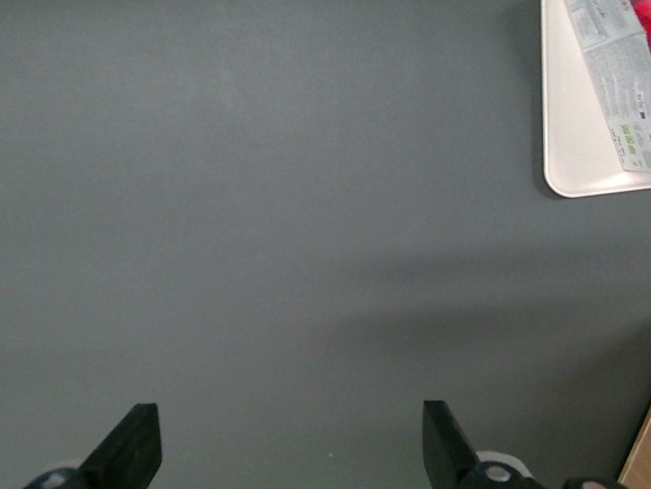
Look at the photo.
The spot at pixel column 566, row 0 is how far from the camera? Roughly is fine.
48cm
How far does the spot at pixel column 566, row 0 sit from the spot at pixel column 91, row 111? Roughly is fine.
54cm
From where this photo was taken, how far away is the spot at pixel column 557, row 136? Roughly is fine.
52cm
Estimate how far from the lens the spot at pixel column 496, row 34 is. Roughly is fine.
50cm
